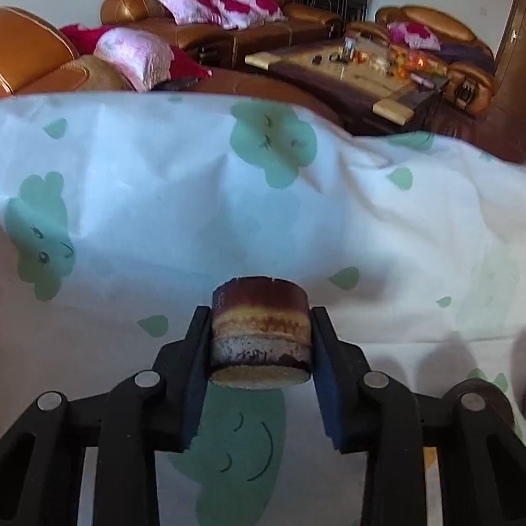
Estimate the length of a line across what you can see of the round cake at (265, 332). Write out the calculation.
Actual size ≈ 3.1 cm
Edge pixels: (212, 332), (310, 332)
Size in the image = 310 − 212 = 98 px
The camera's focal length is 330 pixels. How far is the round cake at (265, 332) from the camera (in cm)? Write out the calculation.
Depth = focal length × actual size ÷ size in the image = 330 × 3.1 ÷ 98 = 10.4 cm
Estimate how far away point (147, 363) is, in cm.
12.6
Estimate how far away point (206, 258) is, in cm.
14.2
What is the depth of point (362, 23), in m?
2.70
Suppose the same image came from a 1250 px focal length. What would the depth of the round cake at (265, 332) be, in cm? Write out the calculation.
Depth = focal length × actual size ÷ size in the image = 1250 × 3.1 ÷ 98 = 39.5 cm
